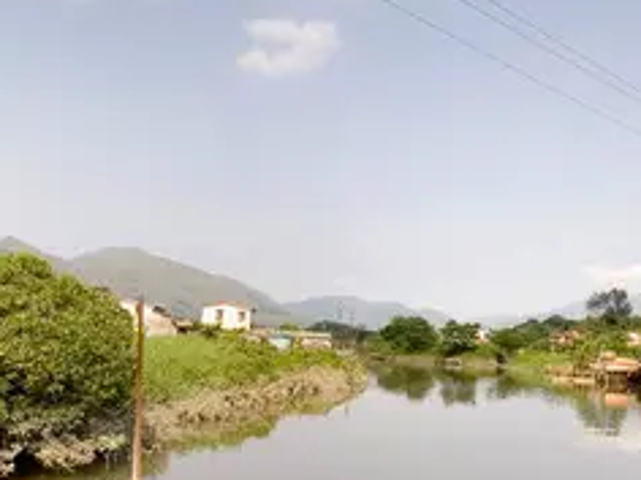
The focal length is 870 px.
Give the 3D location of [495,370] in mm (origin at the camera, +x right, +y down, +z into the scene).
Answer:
(15746, 11696, 75453)

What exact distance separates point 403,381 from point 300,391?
20927 mm

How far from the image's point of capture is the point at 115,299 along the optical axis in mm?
23377

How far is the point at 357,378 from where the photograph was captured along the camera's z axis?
54882 millimetres

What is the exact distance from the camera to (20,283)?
21.1 metres

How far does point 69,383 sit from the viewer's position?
20.9 m

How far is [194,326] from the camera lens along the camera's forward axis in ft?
213

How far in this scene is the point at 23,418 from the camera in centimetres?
2011

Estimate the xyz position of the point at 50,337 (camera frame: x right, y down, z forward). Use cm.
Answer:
(-583, 226, 2024)

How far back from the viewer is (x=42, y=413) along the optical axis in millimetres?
20415

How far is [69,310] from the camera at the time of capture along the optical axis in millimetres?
21339

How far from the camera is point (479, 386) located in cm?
5764

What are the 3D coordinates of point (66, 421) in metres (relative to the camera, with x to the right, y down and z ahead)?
(-5.73, 4.28, 20.82)

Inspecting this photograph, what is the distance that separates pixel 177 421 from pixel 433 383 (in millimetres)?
33198

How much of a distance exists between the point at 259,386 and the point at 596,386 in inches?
1200
